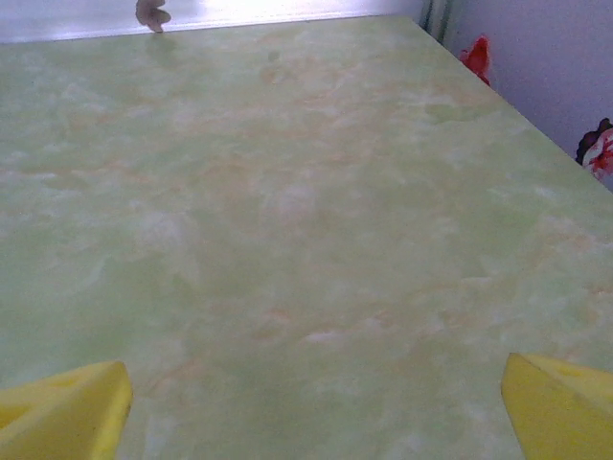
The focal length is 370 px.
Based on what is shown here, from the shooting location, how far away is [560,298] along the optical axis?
184mm

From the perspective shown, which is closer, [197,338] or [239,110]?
[197,338]

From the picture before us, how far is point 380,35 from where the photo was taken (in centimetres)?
39.1

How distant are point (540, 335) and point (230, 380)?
14.1 centimetres

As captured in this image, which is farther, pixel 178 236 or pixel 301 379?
pixel 178 236

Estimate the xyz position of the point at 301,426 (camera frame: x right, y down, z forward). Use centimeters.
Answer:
(-0.3, 7.6, 14.3)

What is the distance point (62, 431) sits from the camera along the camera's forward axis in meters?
0.070

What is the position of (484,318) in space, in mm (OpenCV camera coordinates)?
(83, 42, 176)

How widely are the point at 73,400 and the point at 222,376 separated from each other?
8.7 centimetres

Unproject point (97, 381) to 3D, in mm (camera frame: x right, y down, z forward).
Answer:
(-47, 33, 82)

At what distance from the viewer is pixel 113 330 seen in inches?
6.60

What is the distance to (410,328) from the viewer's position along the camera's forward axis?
6.77 inches

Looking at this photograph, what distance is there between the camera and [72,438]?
7.3 centimetres

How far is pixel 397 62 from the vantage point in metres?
0.352

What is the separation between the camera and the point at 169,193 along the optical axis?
22.7 centimetres

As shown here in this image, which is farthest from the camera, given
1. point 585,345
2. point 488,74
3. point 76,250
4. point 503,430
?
point 488,74

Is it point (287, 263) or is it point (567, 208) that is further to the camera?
point (567, 208)

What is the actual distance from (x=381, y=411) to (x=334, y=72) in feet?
0.936

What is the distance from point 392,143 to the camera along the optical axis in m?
0.266

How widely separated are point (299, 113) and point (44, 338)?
0.216 meters

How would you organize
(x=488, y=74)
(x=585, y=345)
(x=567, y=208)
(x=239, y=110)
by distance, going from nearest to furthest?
(x=585, y=345) → (x=567, y=208) → (x=239, y=110) → (x=488, y=74)

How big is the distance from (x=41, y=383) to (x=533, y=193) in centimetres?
26.0

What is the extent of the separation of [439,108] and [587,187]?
119mm
